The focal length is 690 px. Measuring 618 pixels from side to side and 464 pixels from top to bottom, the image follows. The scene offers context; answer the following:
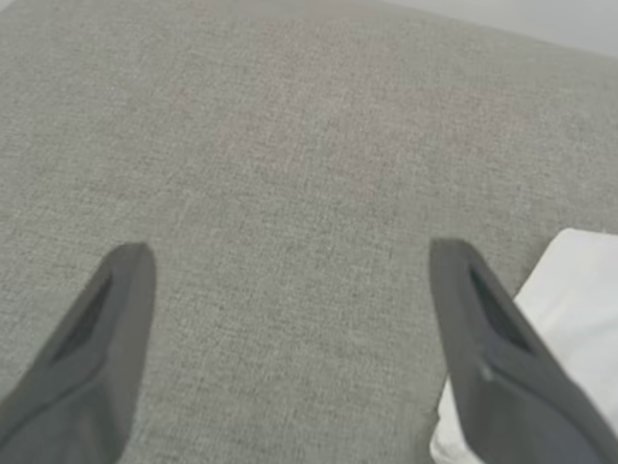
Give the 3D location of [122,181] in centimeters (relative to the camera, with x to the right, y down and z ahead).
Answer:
(-7.8, -2.1, 28.8)

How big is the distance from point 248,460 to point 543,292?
0.122 m

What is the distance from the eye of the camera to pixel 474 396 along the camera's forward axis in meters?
0.084

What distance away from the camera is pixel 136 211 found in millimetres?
276

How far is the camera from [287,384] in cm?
22.7

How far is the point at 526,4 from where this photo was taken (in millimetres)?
612

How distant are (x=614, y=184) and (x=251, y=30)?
8.47 inches

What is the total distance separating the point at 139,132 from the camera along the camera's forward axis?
0.314 m

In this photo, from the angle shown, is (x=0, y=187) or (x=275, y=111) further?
(x=275, y=111)

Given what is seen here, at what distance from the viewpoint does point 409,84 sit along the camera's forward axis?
0.369 meters

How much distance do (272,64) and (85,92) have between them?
0.098 metres

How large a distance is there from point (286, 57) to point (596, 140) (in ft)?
0.553

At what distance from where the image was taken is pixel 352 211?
0.287 metres

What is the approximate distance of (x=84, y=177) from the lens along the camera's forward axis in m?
0.290

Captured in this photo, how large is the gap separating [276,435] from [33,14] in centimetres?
30.3

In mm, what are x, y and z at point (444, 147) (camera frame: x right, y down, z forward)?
(65, -40, 328)

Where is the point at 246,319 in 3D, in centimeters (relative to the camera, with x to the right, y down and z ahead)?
(-2.1, 3.0, 24.3)

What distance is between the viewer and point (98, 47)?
1.216 ft
